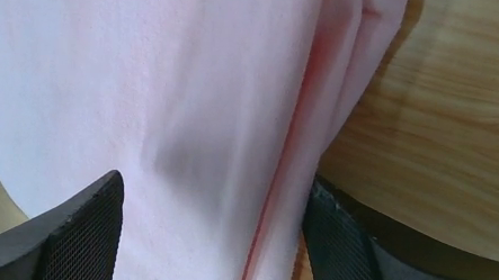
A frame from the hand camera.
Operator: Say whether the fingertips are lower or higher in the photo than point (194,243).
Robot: higher
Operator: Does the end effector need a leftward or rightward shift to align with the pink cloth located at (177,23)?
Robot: left
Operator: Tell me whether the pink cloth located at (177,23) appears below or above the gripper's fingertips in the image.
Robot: above
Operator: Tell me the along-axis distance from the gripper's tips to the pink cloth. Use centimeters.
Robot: 3.1 cm
